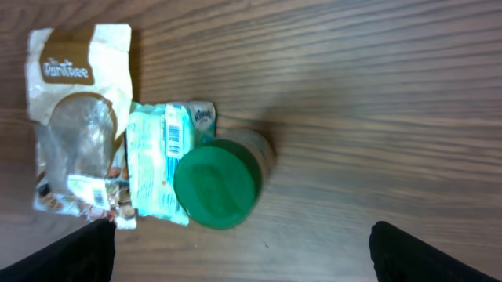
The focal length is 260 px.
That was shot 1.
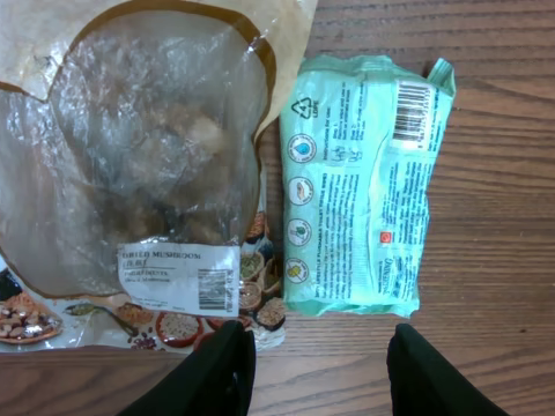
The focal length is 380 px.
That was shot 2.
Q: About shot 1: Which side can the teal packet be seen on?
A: Left
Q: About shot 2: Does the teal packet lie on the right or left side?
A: Right
